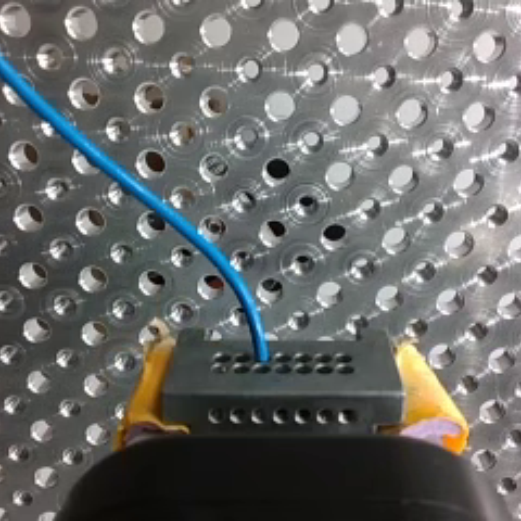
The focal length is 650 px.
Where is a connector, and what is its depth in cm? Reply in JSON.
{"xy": [283, 376], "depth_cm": 11.8}
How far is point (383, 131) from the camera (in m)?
0.201
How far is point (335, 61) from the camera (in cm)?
19.6
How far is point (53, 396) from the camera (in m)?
0.236
